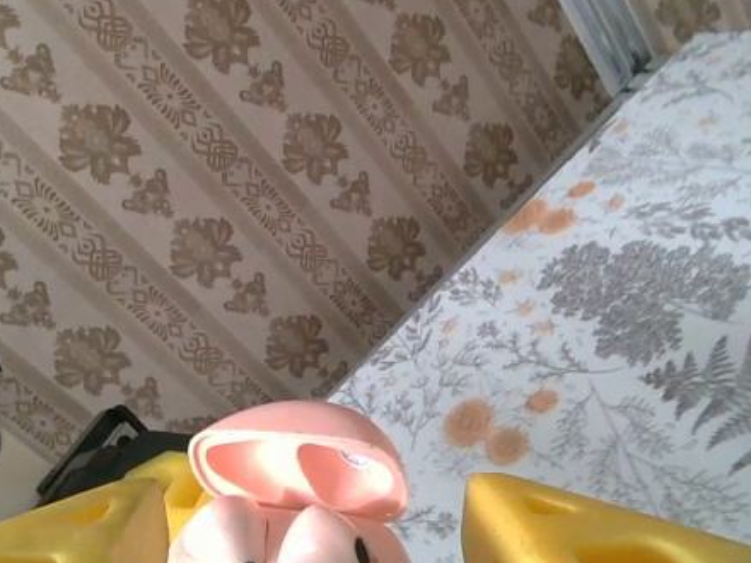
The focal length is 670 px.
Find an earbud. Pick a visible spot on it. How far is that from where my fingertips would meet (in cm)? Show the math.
Where the fingertips would meet: pixel (315, 507), depth ≈ 9.3 cm
Earbud: pixel (323, 551), depth ≈ 11.5 cm
Ahead = object depth - fingertip depth = 11.5 - 9.3 = 2.2 cm
Right of the fingertips ≈ 0.2 cm
Down from the fingertips ≈ 1.6 cm
Total distance = √(ahead² + right² + down²) = √(2.2² + 0.2² + 1.6²) = 2.7 cm
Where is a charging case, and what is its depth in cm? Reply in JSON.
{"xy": [296, 454], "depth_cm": 12.8}
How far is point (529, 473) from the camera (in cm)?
41.4
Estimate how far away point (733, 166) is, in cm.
48.7
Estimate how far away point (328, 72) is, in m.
0.618
